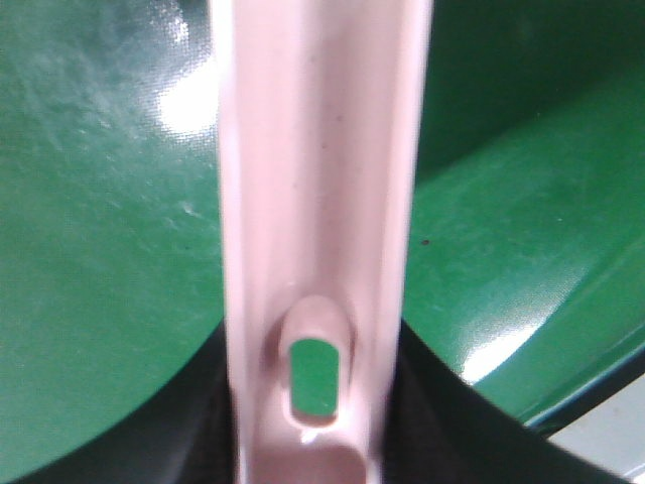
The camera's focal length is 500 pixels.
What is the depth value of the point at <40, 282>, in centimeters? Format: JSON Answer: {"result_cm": 20.1}
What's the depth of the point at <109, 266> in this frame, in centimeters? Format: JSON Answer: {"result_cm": 19.3}
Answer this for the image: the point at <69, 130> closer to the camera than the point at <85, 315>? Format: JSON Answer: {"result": true}
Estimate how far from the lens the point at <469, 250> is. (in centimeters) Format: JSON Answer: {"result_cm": 17.6}
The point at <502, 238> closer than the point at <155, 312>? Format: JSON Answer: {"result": true}
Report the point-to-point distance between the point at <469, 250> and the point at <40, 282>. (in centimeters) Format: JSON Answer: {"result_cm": 16.7}
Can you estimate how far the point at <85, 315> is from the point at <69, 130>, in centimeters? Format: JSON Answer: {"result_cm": 8.7}
